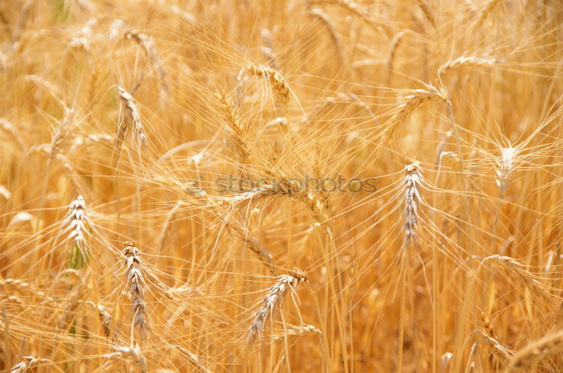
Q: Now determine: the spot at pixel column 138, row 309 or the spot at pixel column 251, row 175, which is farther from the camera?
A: the spot at pixel column 251, row 175
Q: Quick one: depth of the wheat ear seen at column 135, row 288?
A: 49.8 centimeters
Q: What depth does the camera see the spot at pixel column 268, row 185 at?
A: 53.9 centimeters
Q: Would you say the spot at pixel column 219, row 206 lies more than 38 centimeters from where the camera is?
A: yes
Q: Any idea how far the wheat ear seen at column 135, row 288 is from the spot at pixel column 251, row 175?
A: 16.2 centimeters
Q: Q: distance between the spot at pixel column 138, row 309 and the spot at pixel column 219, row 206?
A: 11.7 centimeters
